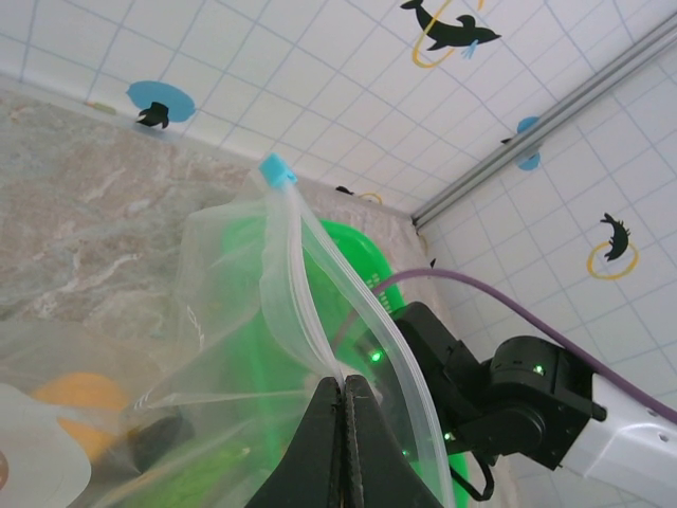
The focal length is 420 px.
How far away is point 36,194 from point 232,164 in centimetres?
28.0

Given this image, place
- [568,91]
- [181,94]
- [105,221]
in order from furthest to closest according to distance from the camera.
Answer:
[568,91] → [181,94] → [105,221]

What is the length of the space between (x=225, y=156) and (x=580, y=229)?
64.4 cm

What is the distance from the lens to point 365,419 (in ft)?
0.236

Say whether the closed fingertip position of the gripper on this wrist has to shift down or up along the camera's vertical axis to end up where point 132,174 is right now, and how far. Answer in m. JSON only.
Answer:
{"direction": "up", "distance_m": 0.135}

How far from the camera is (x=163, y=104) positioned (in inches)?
22.81

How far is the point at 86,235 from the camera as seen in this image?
17.01 inches

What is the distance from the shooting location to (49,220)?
415 mm

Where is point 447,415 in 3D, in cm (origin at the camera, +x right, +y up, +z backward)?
(8.4, -12.1, -31.3)

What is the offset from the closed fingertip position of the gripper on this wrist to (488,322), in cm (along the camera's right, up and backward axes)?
(31.3, -10.5, -76.6)

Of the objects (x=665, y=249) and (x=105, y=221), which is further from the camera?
(x=665, y=249)

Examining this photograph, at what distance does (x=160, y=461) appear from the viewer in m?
0.334

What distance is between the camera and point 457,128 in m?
0.786

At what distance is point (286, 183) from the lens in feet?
0.535

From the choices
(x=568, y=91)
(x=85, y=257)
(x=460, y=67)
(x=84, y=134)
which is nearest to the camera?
(x=85, y=257)

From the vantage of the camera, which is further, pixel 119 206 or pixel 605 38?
pixel 605 38

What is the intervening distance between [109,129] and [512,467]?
2.680 ft

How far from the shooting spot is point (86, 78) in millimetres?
519

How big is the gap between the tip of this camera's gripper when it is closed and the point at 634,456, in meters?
0.263

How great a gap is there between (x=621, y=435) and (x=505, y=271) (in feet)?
2.053

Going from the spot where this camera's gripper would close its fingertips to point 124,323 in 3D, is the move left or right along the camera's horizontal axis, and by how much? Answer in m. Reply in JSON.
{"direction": "left", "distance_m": 0.214}

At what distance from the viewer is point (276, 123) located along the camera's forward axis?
0.663m

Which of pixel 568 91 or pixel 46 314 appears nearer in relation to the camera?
pixel 46 314

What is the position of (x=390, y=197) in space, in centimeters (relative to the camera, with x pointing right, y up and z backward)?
(12.0, 13.1, -92.9)

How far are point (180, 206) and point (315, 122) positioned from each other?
0.272 m

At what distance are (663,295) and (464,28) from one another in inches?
20.60

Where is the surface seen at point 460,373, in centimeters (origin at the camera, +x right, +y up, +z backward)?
(9.4, -8.9, -31.6)
